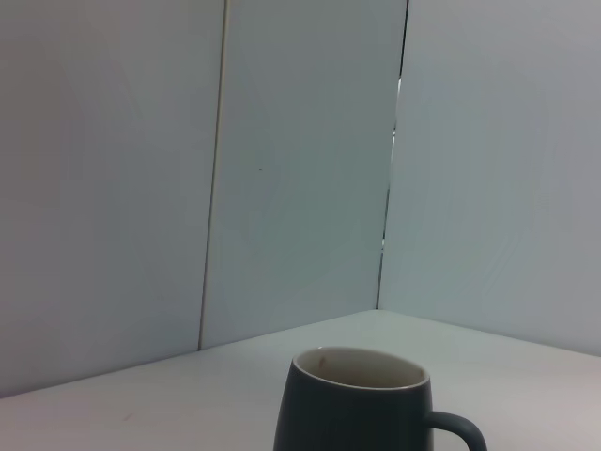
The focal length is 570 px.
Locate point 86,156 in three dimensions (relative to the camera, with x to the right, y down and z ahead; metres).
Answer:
(-0.177, -0.061, 0.491)

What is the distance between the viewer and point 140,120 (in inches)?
20.72

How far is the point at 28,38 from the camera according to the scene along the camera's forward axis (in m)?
0.442

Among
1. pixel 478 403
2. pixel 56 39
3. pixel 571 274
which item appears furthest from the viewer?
pixel 571 274

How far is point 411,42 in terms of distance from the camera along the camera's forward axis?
2.999 ft

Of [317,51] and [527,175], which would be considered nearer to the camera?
[317,51]

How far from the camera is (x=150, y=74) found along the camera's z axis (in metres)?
0.528

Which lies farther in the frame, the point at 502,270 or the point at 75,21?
the point at 502,270

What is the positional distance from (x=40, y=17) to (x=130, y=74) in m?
0.086

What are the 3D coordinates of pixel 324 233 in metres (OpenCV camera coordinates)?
(0.042, 0.008, 0.801)

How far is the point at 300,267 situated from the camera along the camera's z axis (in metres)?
0.763

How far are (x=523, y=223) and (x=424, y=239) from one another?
0.150m

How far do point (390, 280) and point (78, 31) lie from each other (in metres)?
0.638

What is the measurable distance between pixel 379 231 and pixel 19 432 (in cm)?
63.4

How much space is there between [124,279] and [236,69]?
25.1cm

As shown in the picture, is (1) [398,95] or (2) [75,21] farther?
(1) [398,95]

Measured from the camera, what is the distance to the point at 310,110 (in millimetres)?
732

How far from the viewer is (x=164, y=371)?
56.1 cm

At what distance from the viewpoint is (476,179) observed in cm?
86.7

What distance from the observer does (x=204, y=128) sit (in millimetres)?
588

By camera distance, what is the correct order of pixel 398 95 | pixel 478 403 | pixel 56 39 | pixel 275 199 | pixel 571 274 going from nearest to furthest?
pixel 56 39 → pixel 478 403 → pixel 275 199 → pixel 571 274 → pixel 398 95

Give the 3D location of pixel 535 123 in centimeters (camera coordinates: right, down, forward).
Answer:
(34.1, -14.8, 81.6)

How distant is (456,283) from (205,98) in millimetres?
510
